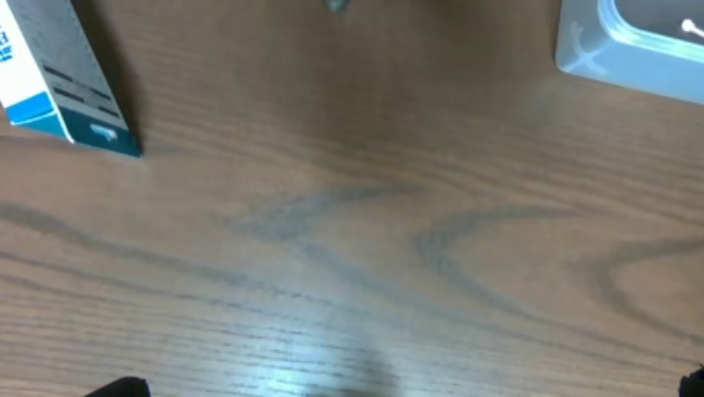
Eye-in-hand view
How far is the spot at pixel (123, 172) located from the spot at pixel (240, 216)?
A. 14.8cm
B. 30.1cm
C. 7.3cm
D. 61.4cm
C
the depth at the spot at pixel (422, 133)?
A. 54.2cm
B. 32.9cm
B
How far does the spot at pixel (494, 77) sit from the spot at pixel (422, 133)?
A. 12.3cm
B. 5.9cm
B
distance camera the spot at pixel (123, 172)
A. 22.4cm
B. 15.3cm
C. 33.0cm
D. 48.5cm
C
distance camera the spot at pixel (494, 77)
A. 92.9cm
B. 55.4cm
C. 155.9cm
D. 33.0cm
D
